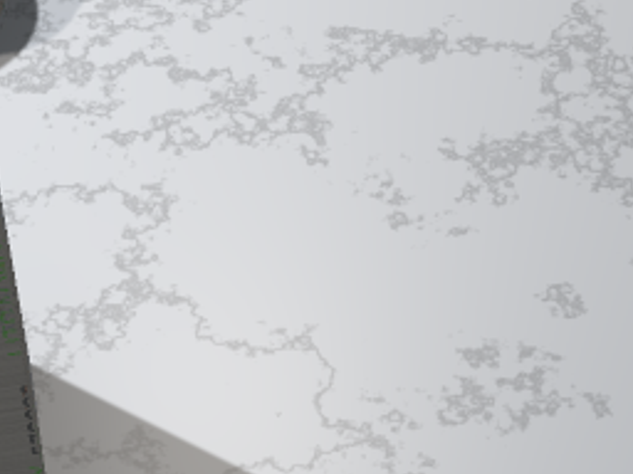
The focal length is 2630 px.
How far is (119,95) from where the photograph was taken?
1.083 metres

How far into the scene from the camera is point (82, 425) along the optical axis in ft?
3.168

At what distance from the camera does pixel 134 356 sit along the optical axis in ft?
3.239

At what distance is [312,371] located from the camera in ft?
3.214

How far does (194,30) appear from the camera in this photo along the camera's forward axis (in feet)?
3.636
